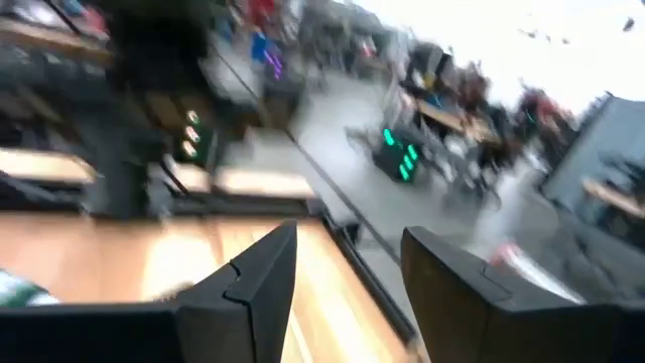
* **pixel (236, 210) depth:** 619 mm
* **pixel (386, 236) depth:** 2461 mm
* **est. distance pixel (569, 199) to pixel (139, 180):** 5212 mm
